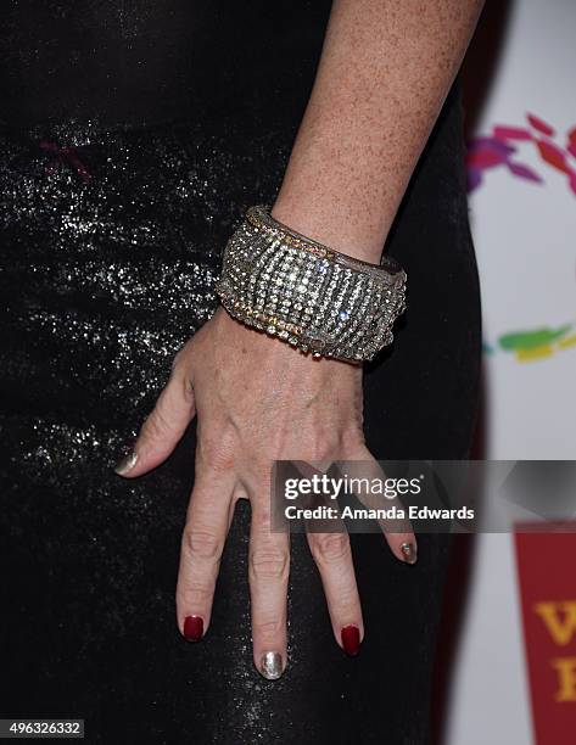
Lengthwise, the wide crystal cuff bracelet at (308, 291) comes in at around 0.073 m.
From the viewpoint of this photo, the wide crystal cuff bracelet at (308, 291) is 0.625 m away.
